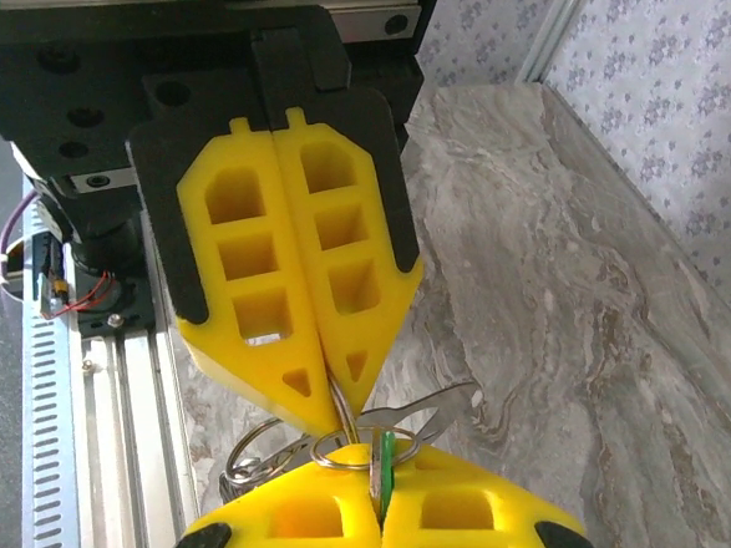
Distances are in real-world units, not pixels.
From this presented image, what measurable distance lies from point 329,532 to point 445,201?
0.638 m

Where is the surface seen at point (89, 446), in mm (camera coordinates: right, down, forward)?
(-245, 153, 430)

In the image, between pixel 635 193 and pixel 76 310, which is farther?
pixel 635 193

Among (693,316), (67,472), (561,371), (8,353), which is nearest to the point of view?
(67,472)

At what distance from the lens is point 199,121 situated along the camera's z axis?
9.3cm

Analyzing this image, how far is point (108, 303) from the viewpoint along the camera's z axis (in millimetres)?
502

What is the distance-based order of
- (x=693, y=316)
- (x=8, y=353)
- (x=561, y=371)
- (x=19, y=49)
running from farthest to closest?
(x=693, y=316), (x=561, y=371), (x=8, y=353), (x=19, y=49)

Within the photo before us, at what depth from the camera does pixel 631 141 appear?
0.791m

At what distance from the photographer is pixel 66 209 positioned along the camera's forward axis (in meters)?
0.407

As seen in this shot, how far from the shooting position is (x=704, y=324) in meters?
0.640

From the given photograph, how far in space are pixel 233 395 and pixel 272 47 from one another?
0.429 metres

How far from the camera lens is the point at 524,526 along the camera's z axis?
6.1 cm

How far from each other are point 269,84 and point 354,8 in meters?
0.036

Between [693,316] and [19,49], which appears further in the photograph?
[693,316]

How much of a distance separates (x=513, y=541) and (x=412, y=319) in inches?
19.94

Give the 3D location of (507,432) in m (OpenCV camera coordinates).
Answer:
(0.149, 0.167, 0.503)

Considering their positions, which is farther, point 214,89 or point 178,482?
point 178,482

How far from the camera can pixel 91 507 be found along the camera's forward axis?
15.90 inches

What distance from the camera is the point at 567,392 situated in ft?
1.780

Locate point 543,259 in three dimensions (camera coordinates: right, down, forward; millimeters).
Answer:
(242, -19, 654)

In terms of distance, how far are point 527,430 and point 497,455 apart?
47 mm

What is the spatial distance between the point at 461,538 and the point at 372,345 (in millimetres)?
46

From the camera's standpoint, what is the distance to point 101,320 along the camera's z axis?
49.1cm
